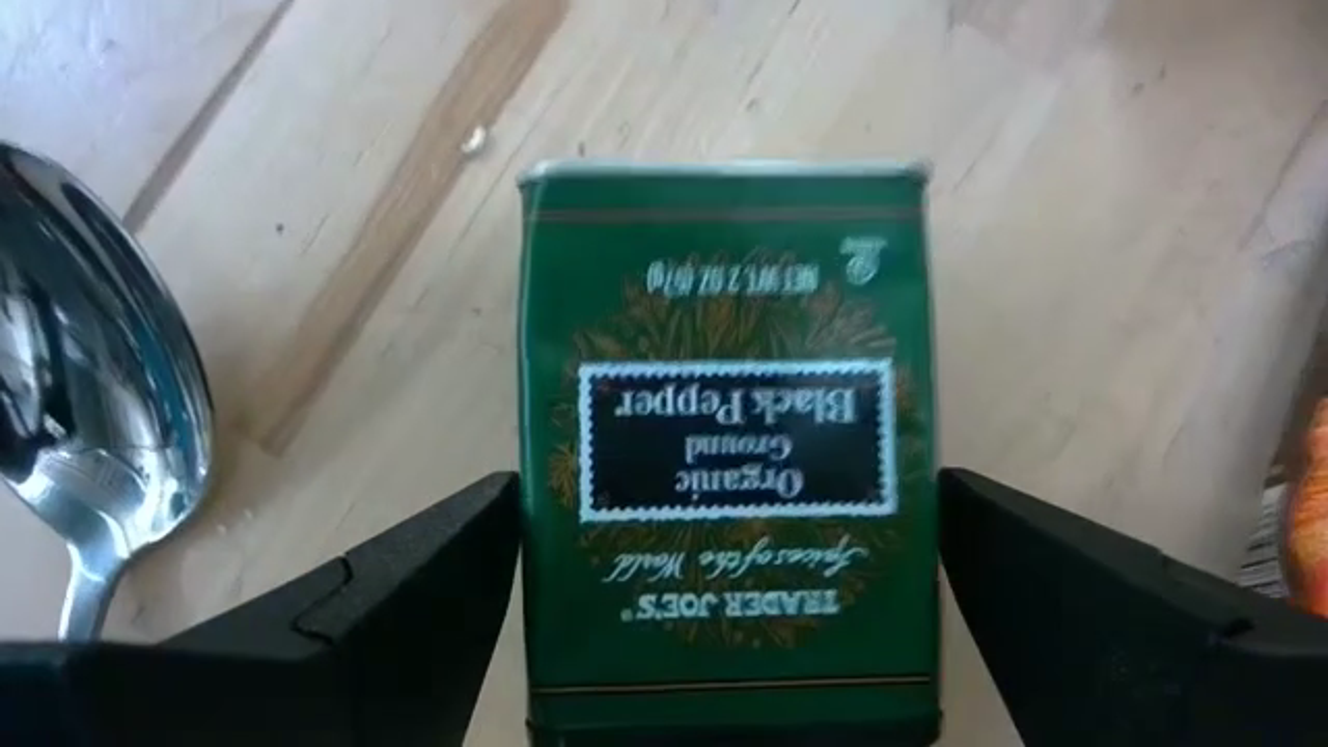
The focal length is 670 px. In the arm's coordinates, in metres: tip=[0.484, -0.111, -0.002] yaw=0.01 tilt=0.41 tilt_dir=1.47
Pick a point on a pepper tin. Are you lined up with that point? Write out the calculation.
Pepper tin: pixel (721, 355)
Spot straight below the gripper: (732, 497)
Error right in the picture: about -0.004 m
Error up in the picture: about 0.021 m
Picture right, in the arm's axes = (cos(yaw), sin(yaw)) = (cos(0.01), sin(0.01)) = (1.000, 0.010)
Picture up, in the arm's axes = (-sin(yaw), cos(yaw)) = (-0.010, 1.000)
Move = error right * picture right + error up * picture up = -0.004 * (1.000, 0.010) + 0.021 * (-0.010, 1.000) = (-0.004, 0.021) m
Target = tip + move = (0.484, -0.111) + (-0.004, 0.021) = (0.480, -0.090) m
Length of the move = sqrt((-0.004)^2 + 0.021^2) = 0.021 m
Lined up (within 0.02 m)? 0.021 >= 0.02, so no
